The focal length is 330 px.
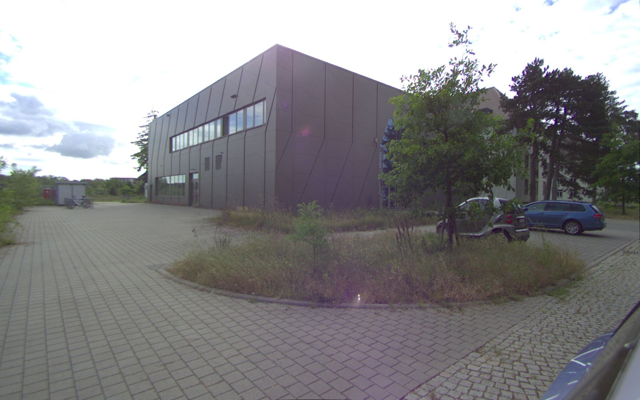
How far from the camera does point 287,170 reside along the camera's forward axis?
66.8 ft

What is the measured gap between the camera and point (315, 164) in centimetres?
2170

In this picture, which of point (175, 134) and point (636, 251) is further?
point (175, 134)

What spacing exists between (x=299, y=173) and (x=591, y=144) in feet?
119

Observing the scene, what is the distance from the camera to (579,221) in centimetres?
1461

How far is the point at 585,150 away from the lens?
42.0m

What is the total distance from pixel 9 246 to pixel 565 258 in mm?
13480

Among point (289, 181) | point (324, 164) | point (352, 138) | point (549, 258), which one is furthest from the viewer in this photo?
point (352, 138)

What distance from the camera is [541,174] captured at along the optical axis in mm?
51066

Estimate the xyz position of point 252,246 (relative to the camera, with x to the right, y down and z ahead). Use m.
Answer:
(-1.25, 0.95, 6.52)

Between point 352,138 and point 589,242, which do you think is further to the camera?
point 352,138

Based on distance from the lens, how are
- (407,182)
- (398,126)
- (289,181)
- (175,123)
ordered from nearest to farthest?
(407,182) → (398,126) → (289,181) → (175,123)

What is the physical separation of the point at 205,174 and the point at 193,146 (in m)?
4.01

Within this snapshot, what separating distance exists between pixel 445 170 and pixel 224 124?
21.7 m

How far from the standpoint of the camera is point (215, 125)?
2680 centimetres

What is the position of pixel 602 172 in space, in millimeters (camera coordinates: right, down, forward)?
(31275, -2457, 36056)

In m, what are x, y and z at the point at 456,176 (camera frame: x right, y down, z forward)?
(3.49, -0.46, 8.20)

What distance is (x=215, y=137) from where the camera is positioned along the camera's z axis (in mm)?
26860

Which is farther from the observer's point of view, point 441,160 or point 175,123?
point 175,123

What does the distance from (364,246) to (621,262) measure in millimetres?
6953

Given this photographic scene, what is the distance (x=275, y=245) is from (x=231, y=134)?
19.5m

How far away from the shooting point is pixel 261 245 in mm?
6362

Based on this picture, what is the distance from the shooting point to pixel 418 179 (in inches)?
334
